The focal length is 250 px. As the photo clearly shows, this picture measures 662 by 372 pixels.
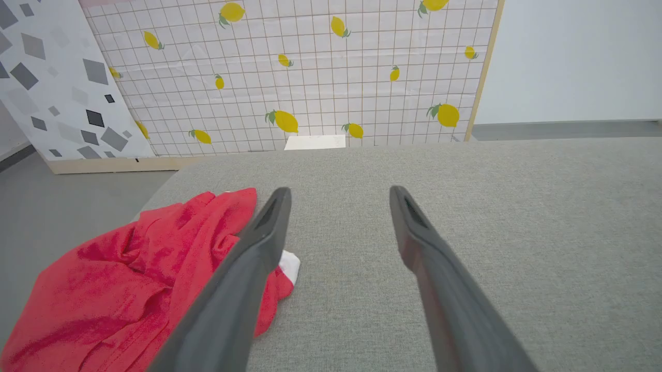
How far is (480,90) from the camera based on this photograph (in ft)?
2.761

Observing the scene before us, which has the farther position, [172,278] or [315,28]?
[315,28]

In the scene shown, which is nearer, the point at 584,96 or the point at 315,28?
the point at 315,28

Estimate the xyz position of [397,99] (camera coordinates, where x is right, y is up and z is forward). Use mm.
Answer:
(236, 268, 876)

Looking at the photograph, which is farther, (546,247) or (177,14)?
(177,14)

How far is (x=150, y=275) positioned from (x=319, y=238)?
6.29 inches

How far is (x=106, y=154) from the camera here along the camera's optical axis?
1.044 metres

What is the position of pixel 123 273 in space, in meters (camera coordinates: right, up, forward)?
(-0.177, -0.083, 0.215)

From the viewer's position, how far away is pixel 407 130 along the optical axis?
0.941 meters

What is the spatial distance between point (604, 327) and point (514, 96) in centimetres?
108.1

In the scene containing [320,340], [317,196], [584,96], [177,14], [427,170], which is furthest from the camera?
[584,96]

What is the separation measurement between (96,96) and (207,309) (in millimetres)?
1196

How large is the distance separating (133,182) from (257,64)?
2.428ft

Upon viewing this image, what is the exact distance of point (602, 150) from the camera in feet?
1.280

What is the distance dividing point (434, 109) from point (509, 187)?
0.633 metres

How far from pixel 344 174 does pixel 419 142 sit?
68.1cm

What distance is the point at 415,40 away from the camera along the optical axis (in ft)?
2.517

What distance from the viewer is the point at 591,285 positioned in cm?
21.2

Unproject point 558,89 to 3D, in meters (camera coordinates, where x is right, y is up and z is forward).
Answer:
(0.924, 0.356, 0.987)

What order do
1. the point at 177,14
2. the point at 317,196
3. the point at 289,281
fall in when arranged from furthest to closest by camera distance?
the point at 177,14, the point at 317,196, the point at 289,281

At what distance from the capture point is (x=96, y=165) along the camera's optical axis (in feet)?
3.559

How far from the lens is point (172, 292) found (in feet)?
0.676

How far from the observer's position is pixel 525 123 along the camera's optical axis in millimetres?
1080
